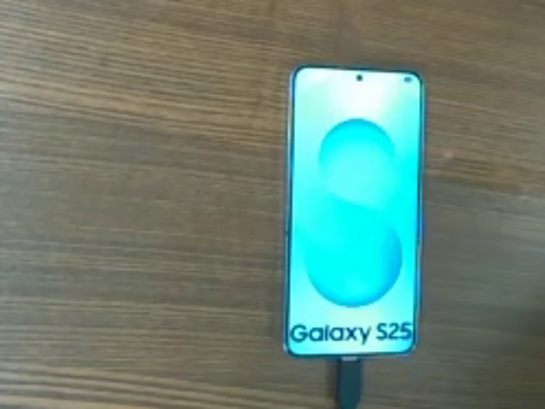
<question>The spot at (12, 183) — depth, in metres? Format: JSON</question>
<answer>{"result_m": 0.330}</answer>
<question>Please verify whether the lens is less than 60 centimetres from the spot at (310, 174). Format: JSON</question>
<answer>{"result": true}</answer>
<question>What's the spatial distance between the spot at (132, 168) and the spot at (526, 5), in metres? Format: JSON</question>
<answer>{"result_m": 0.227}</answer>
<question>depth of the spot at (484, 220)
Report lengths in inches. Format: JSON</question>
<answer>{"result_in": 15.0}</answer>
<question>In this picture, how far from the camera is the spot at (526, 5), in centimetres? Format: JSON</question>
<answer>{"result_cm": 38.0}</answer>
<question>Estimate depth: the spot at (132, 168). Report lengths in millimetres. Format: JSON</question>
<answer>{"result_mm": 341}</answer>
